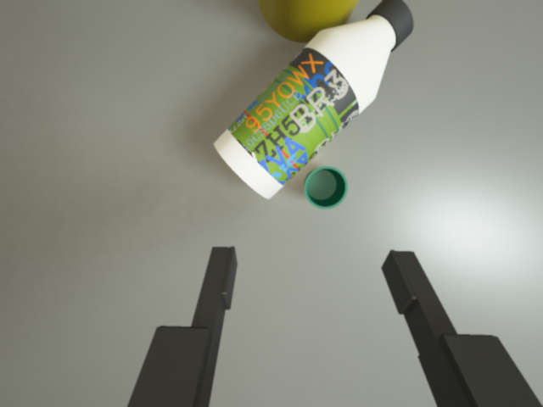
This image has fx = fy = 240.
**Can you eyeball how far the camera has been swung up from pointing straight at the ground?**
10°.

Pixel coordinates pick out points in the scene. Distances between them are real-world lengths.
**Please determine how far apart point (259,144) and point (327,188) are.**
88 millimetres.

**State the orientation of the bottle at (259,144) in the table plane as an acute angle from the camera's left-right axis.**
44°.

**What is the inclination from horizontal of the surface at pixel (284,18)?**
89°.

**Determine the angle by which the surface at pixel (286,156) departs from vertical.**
59°.

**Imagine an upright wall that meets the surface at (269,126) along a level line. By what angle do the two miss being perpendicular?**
11°.

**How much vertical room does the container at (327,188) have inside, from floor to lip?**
24 millimetres.

